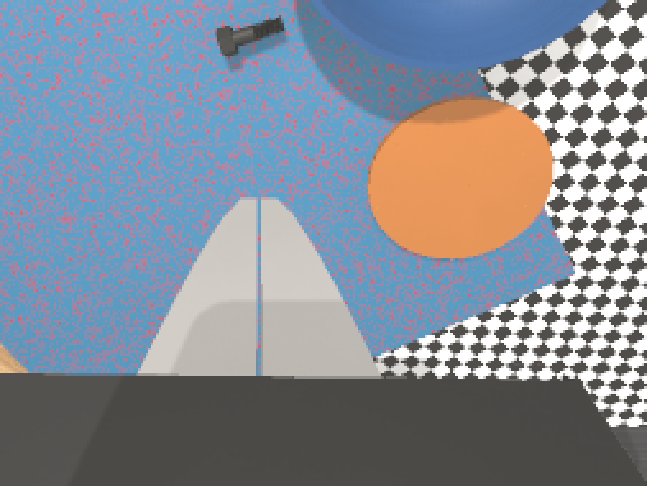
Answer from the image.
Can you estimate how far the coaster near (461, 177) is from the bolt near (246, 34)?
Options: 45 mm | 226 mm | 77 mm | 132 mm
132 mm
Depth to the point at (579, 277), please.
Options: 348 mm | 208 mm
348 mm
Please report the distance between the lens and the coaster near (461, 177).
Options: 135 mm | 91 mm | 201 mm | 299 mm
299 mm
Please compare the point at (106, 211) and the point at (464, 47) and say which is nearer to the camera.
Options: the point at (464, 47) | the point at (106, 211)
the point at (464, 47)
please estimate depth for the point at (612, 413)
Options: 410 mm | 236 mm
410 mm
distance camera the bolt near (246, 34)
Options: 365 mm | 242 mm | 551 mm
242 mm
